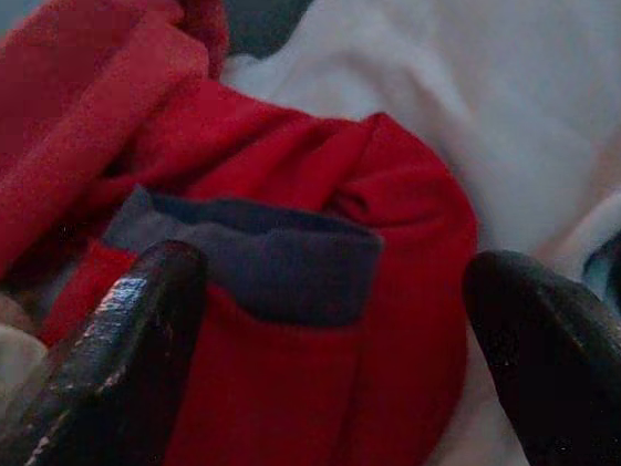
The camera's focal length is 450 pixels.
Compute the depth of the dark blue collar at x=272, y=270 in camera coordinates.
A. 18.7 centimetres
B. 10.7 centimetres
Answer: B
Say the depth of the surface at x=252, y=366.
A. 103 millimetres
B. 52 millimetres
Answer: A
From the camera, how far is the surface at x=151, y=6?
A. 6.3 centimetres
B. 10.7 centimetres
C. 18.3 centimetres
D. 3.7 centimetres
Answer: C
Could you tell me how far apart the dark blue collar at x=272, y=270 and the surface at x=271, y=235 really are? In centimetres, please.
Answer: 0.9 centimetres
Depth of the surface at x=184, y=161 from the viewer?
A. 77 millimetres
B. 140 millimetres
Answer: B
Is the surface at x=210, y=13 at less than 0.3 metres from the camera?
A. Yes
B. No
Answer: A
